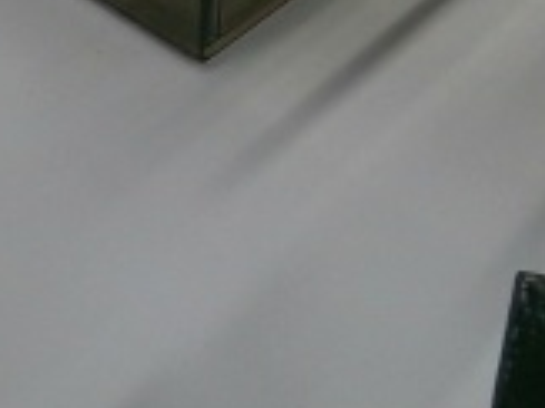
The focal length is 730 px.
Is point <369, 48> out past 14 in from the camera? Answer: No.
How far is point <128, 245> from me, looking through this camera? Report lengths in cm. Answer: 17.3 cm.
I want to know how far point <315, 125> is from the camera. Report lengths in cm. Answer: 20.6 cm.
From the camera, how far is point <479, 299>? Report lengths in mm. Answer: 177 mm.
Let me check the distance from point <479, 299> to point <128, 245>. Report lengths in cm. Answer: 8.1 cm.
